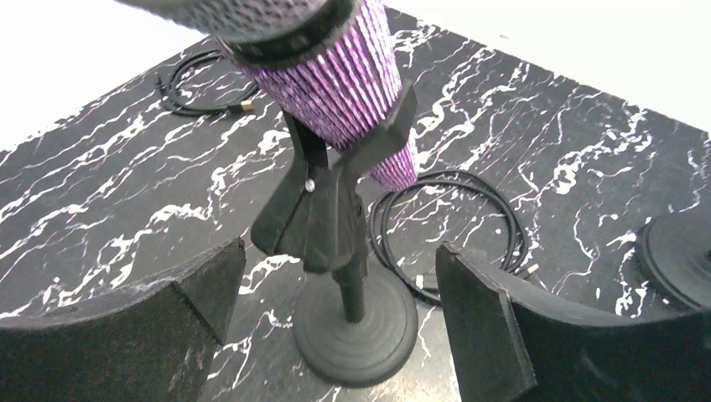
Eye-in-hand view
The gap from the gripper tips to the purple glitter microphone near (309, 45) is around 9.2 cm.
